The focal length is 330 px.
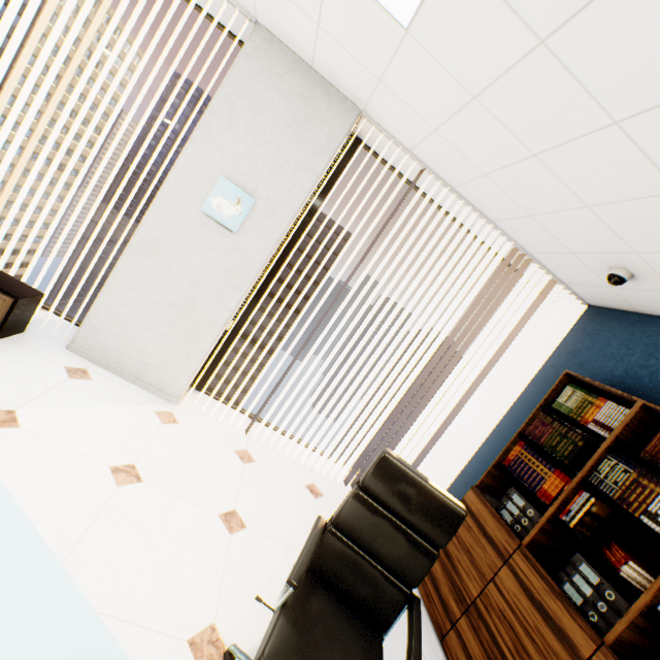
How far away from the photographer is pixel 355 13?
1841 mm

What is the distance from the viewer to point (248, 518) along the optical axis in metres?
2.34

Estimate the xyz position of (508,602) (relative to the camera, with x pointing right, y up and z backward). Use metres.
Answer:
(1.16, -1.77, -2.14)

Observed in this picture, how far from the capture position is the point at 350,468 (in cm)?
398

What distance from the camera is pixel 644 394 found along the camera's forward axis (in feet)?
8.30

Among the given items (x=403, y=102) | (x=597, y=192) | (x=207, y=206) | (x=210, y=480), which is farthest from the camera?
(x=207, y=206)

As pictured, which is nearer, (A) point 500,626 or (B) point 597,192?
(B) point 597,192

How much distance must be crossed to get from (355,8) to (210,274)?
2006mm

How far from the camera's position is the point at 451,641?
2.31 meters

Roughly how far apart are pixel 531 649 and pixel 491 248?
128 inches

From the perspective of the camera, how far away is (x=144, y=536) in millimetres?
1787

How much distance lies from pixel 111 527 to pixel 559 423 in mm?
3065

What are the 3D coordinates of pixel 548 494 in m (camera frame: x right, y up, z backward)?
(1.57, -1.18, -2.37)

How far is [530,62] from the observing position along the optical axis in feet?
4.86

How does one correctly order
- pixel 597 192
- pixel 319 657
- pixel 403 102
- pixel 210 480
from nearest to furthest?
1. pixel 319 657
2. pixel 597 192
3. pixel 403 102
4. pixel 210 480

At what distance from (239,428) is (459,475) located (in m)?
2.40

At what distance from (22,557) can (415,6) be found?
250 centimetres

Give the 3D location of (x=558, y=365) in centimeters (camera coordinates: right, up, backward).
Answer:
(228, -35, -329)

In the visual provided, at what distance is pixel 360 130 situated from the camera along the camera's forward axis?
301 cm

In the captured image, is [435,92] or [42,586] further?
[435,92]

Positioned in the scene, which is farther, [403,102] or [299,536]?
[299,536]

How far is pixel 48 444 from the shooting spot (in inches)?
75.7

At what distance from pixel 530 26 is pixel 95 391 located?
11.0 feet
